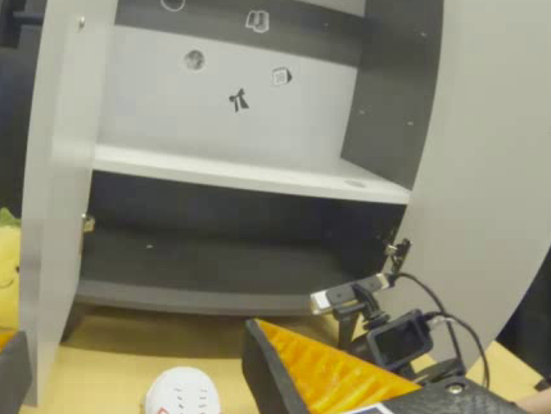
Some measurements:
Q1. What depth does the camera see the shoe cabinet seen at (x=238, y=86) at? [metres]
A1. 0.711 metres.

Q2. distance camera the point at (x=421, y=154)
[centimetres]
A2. Depth: 60.3 centimetres.

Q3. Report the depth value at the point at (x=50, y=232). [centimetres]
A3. The point at (x=50, y=232) sits about 23.6 centimetres away.

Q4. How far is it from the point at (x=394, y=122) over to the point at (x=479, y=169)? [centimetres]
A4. About 21.2 centimetres, straight-line.

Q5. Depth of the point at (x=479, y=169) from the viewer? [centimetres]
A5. Roughly 49.5 centimetres from the viewpoint.

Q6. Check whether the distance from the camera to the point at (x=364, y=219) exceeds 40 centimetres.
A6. Yes

